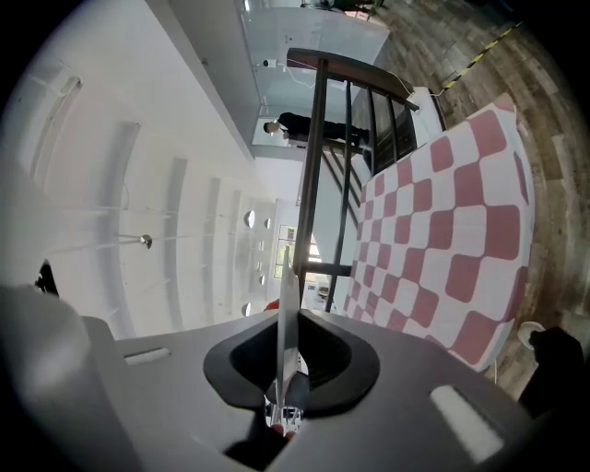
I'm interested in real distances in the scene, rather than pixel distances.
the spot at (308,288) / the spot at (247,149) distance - 5.70 metres
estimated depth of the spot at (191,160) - 2.55 metres
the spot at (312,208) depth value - 0.70 metres
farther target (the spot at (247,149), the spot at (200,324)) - the spot at (200,324)
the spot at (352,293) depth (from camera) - 0.59 metres
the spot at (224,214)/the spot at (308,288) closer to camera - the spot at (224,214)
